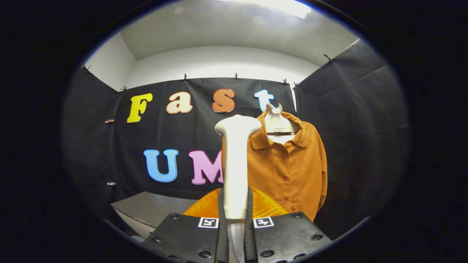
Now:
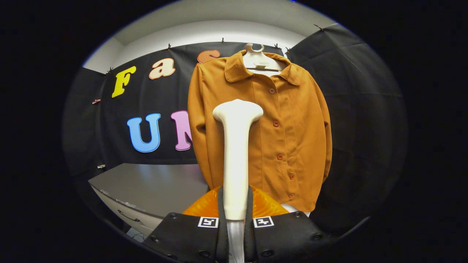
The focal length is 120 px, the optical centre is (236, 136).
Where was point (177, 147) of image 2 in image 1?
[193, 181]
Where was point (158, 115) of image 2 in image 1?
[176, 152]
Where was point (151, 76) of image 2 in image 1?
[169, 110]
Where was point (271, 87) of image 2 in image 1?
[285, 152]
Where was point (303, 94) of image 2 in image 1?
[308, 153]
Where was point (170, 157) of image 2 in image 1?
[186, 188]
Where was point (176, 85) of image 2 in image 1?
[194, 123]
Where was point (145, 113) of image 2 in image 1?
[163, 147]
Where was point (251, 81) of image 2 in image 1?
[270, 149]
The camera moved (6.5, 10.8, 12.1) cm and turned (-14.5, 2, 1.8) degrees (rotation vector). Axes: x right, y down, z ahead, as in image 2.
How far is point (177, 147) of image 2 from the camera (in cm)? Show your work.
In image 1: (193, 181)
Lens distortion: too large to triangulate
Estimated depth ≈ 78.9 cm
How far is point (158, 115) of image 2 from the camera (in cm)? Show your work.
In image 1: (176, 152)
Lens distortion: too large to triangulate
Estimated depth ≈ 73.2 cm
